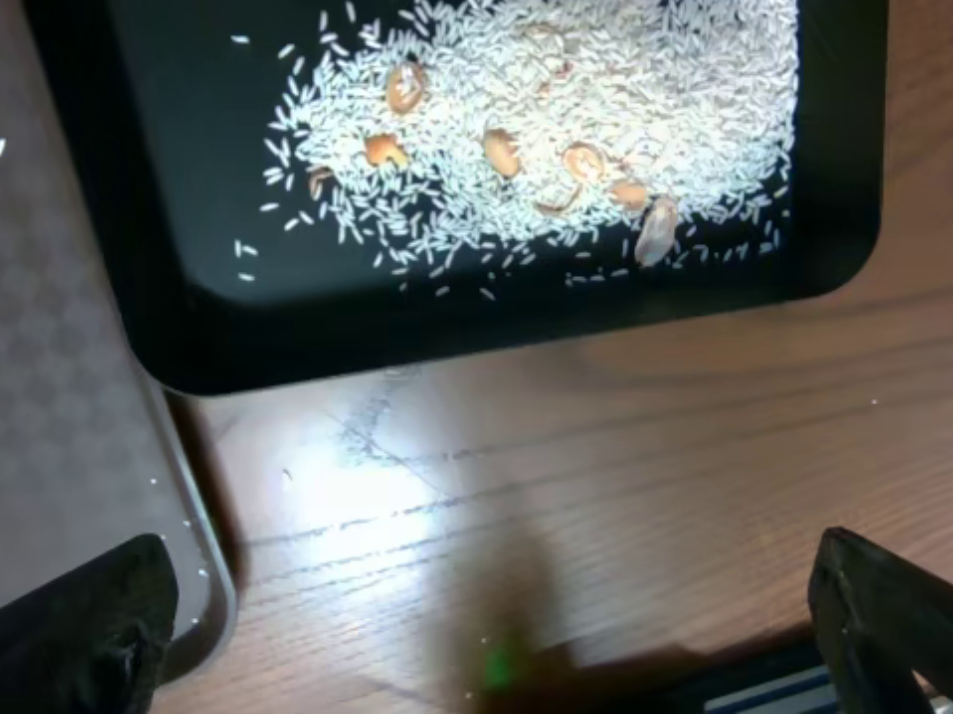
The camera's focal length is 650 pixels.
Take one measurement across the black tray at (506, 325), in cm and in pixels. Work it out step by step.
True size ≈ 28.0 cm
Edge pixels: (86, 196), (880, 196)
Apparent size = 880 - 86 = 794 px
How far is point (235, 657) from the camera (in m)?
0.308
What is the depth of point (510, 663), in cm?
32.7
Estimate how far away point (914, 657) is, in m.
0.075
